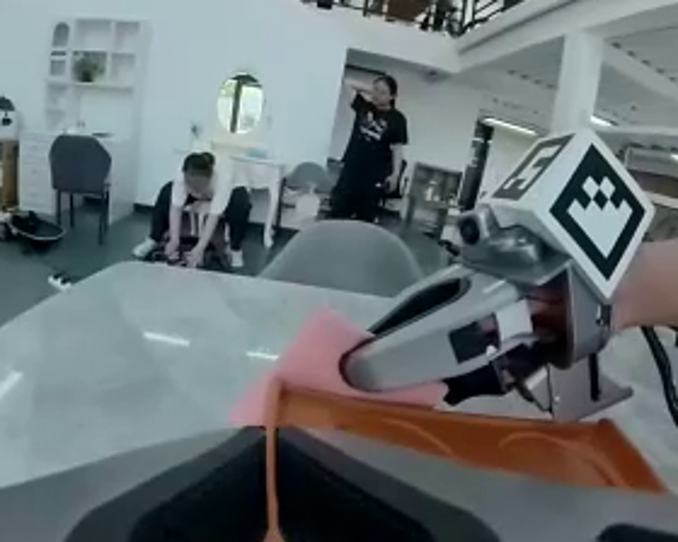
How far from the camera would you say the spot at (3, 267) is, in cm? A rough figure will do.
164

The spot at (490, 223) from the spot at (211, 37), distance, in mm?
3625

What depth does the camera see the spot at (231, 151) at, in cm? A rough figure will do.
329

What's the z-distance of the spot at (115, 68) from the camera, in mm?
2692

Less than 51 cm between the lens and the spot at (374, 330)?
yes

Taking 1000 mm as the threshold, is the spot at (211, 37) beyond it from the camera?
yes

